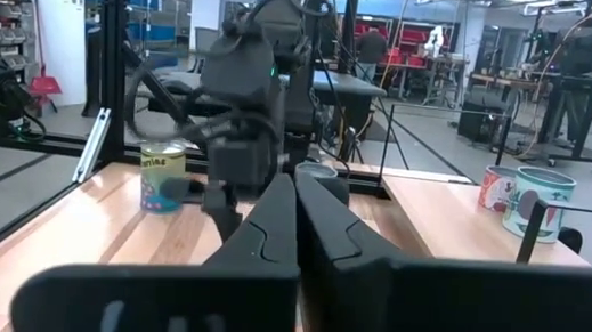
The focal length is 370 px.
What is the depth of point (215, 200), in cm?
35.4
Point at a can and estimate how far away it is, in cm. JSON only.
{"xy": [499, 183], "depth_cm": 56.6}
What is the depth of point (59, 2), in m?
3.749
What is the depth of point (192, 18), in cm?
472.4
